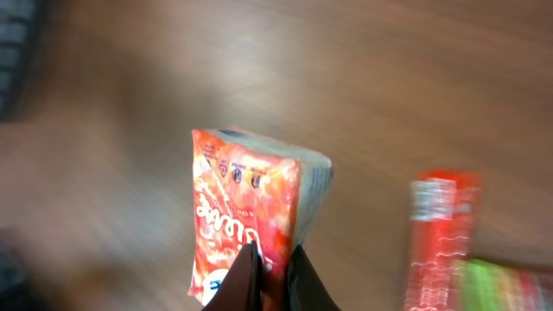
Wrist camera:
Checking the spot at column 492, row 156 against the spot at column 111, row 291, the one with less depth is the spot at column 492, row 156.
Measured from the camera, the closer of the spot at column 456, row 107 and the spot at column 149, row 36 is the spot at column 456, row 107.
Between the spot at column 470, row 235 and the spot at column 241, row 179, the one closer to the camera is the spot at column 241, row 179.
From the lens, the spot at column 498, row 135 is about 22.5 centimeters away.
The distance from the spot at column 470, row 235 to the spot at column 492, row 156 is 6.6 centimeters.
